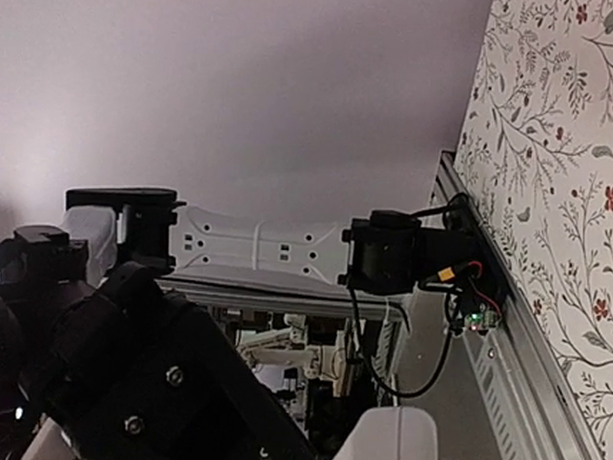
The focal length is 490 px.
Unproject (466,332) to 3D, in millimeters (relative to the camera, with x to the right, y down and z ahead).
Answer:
(185, 120, 538)

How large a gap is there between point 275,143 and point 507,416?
488 millimetres

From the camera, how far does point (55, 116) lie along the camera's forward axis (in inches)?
27.19

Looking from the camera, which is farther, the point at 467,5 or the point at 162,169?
the point at 162,169

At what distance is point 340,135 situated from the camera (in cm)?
69.7

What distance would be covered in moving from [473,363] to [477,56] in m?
0.411

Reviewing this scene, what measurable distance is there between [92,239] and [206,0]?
378 millimetres

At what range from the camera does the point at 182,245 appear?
51.6 cm

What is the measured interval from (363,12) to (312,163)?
235mm

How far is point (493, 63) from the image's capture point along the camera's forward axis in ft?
1.711

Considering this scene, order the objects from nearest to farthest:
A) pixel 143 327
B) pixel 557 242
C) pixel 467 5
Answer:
1. pixel 143 327
2. pixel 557 242
3. pixel 467 5

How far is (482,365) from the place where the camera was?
478 mm

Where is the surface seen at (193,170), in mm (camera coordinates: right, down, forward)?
(-175, -91, 739)

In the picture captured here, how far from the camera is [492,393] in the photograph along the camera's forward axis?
0.442m

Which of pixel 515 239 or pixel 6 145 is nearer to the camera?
pixel 515 239

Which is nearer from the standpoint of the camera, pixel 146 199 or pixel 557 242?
pixel 557 242

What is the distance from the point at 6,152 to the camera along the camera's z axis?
723 mm

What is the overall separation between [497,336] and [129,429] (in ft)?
1.321

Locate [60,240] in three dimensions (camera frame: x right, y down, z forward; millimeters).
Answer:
(-147, 6, 266)

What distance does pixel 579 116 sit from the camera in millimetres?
333

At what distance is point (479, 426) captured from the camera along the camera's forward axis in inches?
18.20

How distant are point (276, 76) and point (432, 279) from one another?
35.5 cm

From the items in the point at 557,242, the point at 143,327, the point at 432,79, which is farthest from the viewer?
the point at 432,79
